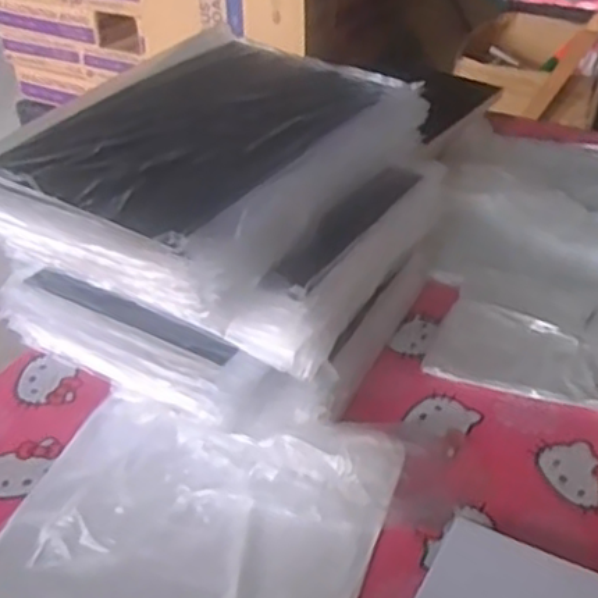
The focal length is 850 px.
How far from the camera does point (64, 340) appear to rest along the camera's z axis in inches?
36.08

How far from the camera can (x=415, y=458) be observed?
866 millimetres

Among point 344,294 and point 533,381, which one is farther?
point 533,381

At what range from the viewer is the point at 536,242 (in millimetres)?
1149

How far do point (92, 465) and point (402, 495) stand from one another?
1.016 feet

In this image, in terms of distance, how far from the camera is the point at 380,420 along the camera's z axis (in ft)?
2.961

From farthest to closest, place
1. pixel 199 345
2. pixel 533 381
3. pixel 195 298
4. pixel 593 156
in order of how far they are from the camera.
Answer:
pixel 593 156
pixel 533 381
pixel 199 345
pixel 195 298

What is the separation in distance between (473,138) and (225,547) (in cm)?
84.8

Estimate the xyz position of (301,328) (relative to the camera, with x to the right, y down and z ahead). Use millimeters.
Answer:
(2, 27, 772)

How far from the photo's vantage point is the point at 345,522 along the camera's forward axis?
0.802m

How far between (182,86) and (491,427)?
0.516 metres

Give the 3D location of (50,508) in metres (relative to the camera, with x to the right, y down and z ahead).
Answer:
(-0.238, 0.201, 0.826)

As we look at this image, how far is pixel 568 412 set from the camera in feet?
2.970

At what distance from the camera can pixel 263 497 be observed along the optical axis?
2.712ft

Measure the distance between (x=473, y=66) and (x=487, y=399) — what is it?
1.907m

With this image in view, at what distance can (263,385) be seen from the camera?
2.712 feet

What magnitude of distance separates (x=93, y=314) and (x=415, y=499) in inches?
14.90

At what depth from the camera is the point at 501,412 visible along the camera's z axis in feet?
2.992

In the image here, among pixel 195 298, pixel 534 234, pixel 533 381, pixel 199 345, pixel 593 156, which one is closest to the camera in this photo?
pixel 195 298

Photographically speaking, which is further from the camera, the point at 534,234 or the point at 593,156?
the point at 593,156

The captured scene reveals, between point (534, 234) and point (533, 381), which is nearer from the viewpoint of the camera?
point (533, 381)

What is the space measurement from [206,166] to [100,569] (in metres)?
0.383

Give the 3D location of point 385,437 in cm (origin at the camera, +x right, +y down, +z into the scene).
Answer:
(9.0, 14.2, 87.4)
